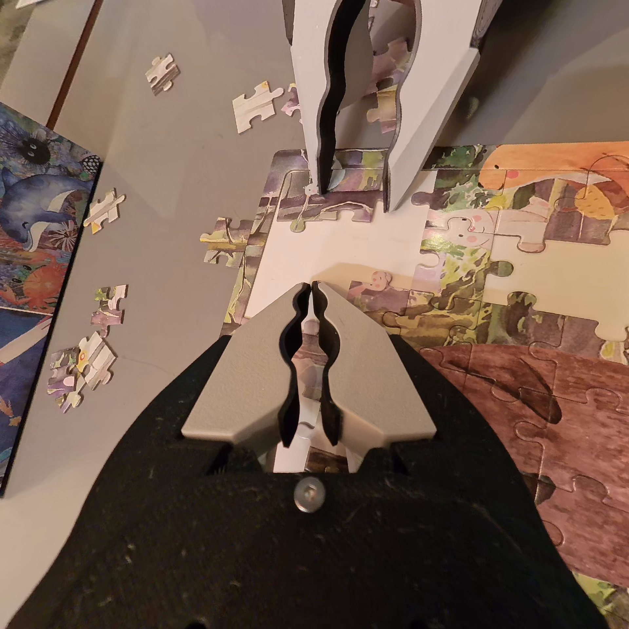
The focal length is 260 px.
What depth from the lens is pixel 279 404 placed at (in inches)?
2.80

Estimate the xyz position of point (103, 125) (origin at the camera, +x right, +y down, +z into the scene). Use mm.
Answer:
(-210, -188, 262)

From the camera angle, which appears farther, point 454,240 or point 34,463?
point 34,463

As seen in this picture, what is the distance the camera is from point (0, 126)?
19.9cm

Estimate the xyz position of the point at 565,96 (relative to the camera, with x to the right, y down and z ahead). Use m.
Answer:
(0.123, -0.107, 0.129)

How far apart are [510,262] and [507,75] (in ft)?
0.344

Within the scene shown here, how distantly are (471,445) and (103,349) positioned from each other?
24.2 centimetres

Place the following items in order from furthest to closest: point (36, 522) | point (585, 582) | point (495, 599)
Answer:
point (36, 522)
point (585, 582)
point (495, 599)

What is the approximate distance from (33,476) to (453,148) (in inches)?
14.34

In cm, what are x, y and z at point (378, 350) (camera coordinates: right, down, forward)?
(2.2, 1.2, 9.0)

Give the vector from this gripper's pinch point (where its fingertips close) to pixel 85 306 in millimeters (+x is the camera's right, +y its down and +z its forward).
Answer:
(-190, 8, 66)

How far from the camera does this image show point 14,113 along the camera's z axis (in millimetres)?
204

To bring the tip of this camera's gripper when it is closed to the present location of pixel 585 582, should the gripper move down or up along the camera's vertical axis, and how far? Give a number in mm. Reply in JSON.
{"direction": "down", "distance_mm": 112}

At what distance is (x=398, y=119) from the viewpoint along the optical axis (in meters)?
0.113

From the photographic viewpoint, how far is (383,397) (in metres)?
0.074

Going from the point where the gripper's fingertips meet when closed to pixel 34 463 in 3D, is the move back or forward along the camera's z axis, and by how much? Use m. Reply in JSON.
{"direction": "forward", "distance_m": 0.051}

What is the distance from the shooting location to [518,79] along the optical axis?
13.8 centimetres

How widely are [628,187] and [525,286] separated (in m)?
0.059

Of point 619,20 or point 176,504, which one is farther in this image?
point 619,20

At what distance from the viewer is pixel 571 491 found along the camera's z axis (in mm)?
102

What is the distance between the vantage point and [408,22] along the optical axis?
16.7cm

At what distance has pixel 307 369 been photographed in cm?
14.6

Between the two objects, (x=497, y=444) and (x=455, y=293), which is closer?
(x=497, y=444)

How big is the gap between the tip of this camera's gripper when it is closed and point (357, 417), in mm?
95

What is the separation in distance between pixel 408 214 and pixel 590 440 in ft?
0.412

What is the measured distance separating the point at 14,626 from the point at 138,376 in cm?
16.7

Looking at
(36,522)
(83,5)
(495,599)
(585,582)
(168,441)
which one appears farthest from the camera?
(83,5)
